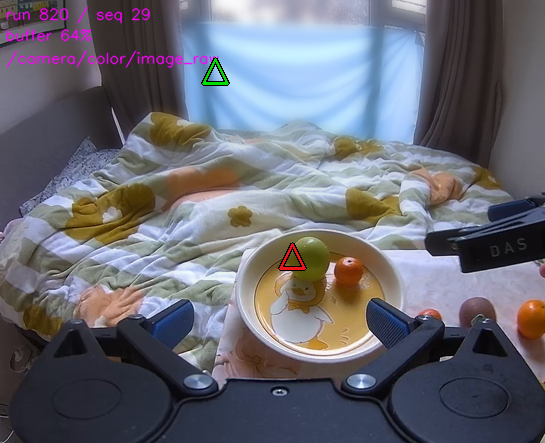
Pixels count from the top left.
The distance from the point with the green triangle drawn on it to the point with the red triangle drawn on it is 53.3 in.
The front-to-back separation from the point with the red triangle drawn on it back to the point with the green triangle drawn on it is 39.2 in.
